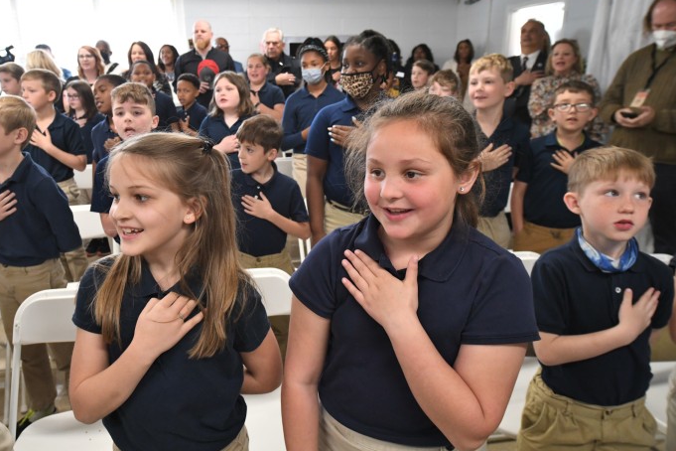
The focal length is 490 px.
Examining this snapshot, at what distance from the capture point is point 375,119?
34.1 inches

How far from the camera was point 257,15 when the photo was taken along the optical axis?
758cm

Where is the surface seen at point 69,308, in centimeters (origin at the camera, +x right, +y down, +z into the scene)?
(-78, 24, 143)

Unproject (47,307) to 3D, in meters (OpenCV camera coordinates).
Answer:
(-0.84, 0.24, 1.41)

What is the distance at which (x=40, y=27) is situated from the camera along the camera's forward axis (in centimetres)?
727

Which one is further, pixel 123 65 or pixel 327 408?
pixel 123 65

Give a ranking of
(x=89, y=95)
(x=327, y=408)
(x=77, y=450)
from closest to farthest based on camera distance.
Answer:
(x=327, y=408)
(x=77, y=450)
(x=89, y=95)

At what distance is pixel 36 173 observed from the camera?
1886 millimetres

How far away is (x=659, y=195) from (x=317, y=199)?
6.70 ft

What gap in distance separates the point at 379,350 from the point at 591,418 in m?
0.67

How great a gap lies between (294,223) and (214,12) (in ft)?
21.3

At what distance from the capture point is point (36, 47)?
22.8 ft

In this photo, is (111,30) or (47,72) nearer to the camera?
(47,72)

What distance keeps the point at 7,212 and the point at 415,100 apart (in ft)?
5.48

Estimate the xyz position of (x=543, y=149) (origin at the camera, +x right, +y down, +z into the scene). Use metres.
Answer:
(0.98, -0.36, 2.34)

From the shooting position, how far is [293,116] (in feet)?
11.3

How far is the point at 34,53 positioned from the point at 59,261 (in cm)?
265

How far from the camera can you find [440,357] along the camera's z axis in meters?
0.77

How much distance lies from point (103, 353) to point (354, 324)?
1.70 feet

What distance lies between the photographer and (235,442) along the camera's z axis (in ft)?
3.50

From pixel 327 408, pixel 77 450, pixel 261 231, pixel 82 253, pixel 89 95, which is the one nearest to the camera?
pixel 327 408

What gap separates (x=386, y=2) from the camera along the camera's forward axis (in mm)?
8020

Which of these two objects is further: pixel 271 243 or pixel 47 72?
pixel 47 72
